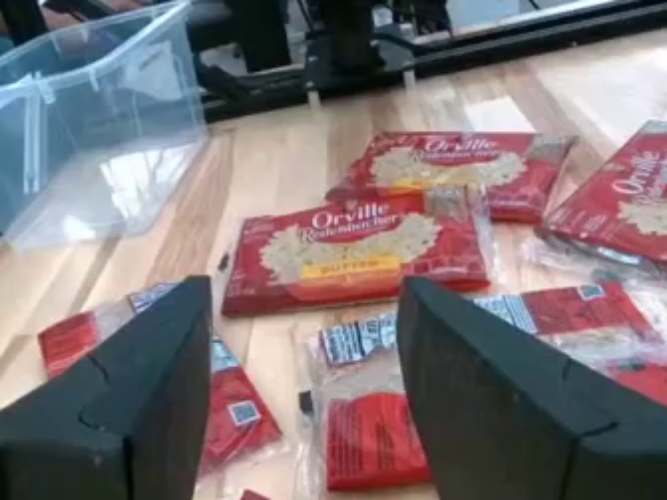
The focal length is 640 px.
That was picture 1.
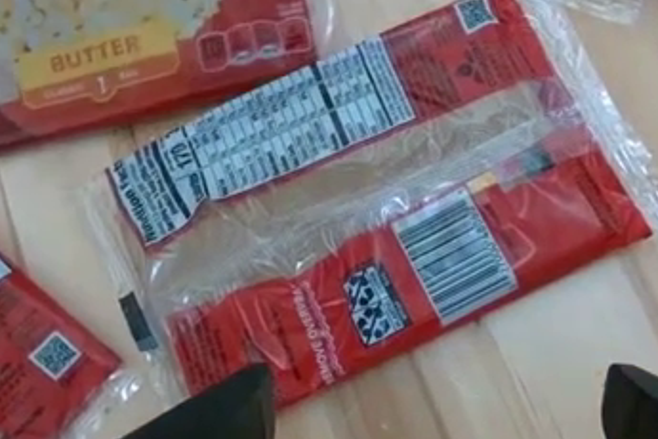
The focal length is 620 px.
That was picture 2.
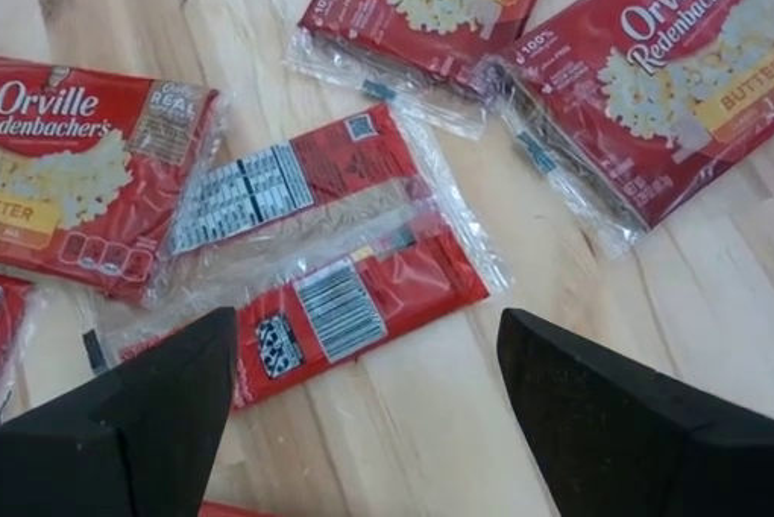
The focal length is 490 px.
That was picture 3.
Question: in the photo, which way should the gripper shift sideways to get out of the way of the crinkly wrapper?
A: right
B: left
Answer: A

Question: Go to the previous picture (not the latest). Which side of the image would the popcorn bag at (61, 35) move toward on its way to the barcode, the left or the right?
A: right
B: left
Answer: A

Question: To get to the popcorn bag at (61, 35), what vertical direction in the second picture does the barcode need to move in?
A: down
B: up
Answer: B

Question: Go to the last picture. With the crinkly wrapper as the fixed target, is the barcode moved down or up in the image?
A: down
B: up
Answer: B

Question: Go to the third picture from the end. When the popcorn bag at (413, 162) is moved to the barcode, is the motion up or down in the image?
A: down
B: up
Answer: A

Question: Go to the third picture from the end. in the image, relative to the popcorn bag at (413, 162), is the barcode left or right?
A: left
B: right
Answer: A

